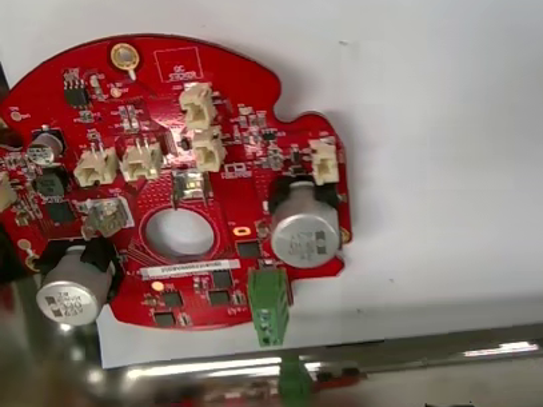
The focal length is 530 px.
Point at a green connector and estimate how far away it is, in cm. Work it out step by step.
Pixel: (267, 294)
Endpoints: (266, 268), (270, 345)
Apparent size = sqrt((270 - 266)^2 + (345 - 268)^2) = 77 px
Actual size ≈ 2.1 cm
Depth = focal length * actual size / apparent size = 530 * 2.1 / 77 = 14.5 cm
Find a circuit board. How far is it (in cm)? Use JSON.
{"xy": [127, 131], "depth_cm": 12.3}
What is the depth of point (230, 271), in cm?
14.7
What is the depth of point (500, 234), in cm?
14.7
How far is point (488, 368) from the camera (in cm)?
15.0
